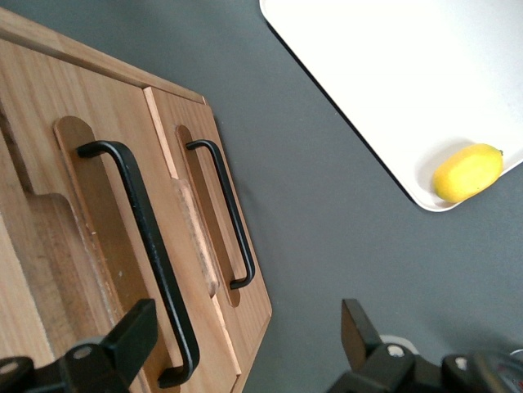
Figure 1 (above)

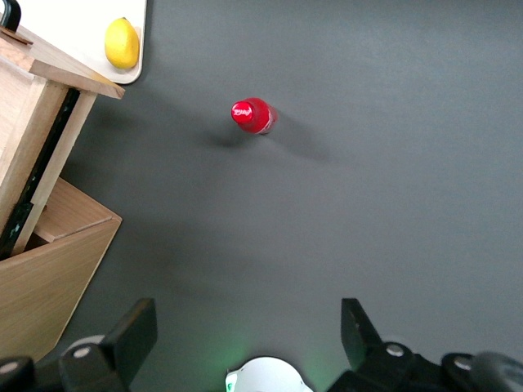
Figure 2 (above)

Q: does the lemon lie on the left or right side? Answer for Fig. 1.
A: right
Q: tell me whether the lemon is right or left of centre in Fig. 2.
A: left
